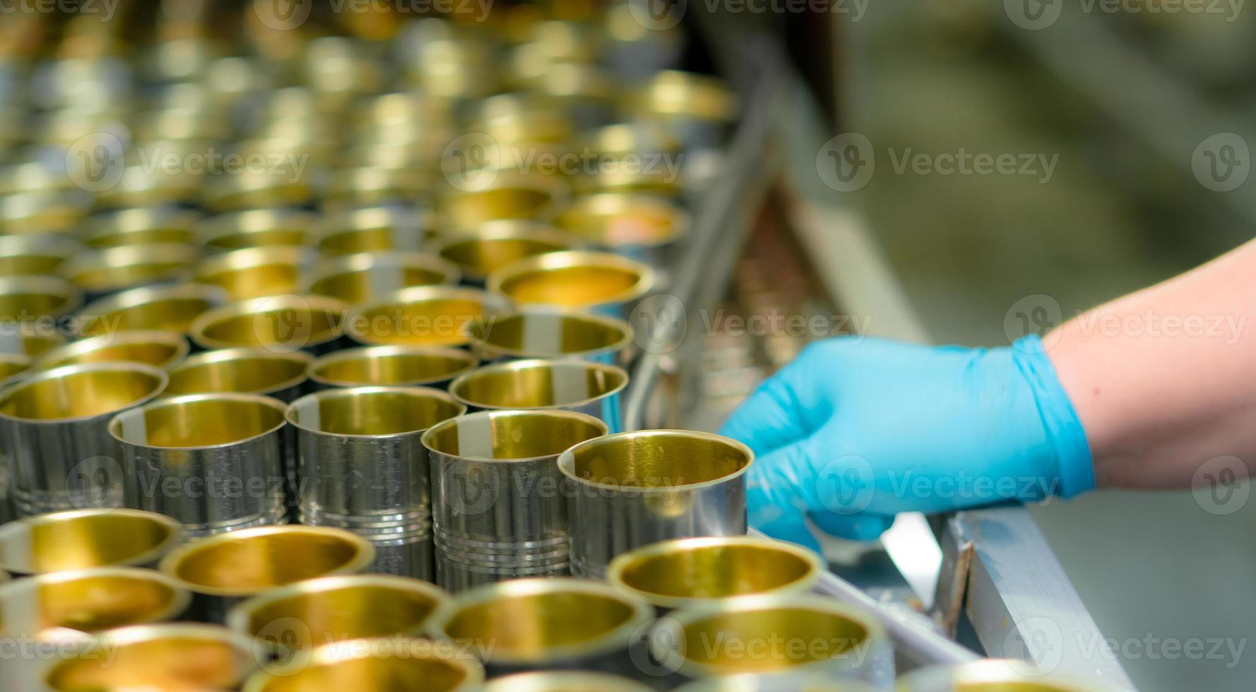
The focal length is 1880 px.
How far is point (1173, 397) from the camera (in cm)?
89.2
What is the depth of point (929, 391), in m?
0.932
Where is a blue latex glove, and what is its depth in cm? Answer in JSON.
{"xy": [904, 435], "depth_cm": 91.3}
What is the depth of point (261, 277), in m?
1.016
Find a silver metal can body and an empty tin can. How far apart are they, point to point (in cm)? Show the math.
Silver metal can body: pixel (651, 491), depth ≈ 65.8 cm
Empty tin can: pixel (546, 624), depth ≈ 62.2 cm
Difference across the image ≈ 5.4 cm
Depth difference = 65.8 - 62.2 = 3.6 cm
Distance = √(difference across the image² + depth difference²) = √(5.4² + 3.6²) = 6.5 cm
